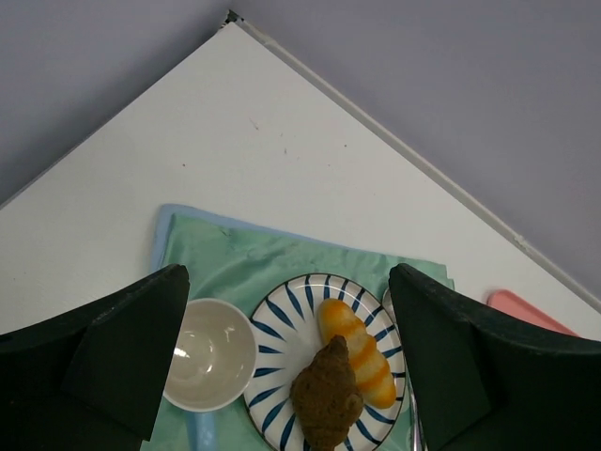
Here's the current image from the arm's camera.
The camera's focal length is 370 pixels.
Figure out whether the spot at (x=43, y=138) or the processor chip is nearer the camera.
This photo doesn't show any processor chip.
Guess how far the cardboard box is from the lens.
This photo doesn't show any cardboard box.
